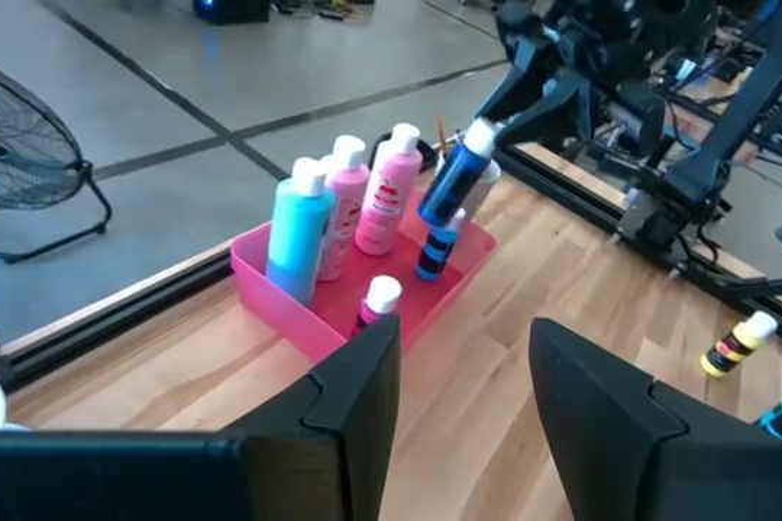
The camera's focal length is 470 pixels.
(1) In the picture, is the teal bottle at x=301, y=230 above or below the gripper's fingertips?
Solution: above
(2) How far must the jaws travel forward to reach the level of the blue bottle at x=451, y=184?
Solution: 30.0cm
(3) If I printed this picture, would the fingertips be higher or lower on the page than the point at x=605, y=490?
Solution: higher
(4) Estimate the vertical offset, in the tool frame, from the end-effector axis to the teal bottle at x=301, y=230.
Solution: 5.6cm down
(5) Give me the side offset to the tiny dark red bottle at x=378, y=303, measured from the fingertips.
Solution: 5.0cm to the left
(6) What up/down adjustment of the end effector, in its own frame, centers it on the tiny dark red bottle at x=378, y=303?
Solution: 11.2cm down
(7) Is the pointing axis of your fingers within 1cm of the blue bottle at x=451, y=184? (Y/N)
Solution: N
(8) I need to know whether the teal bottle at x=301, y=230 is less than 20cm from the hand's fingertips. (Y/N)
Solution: N
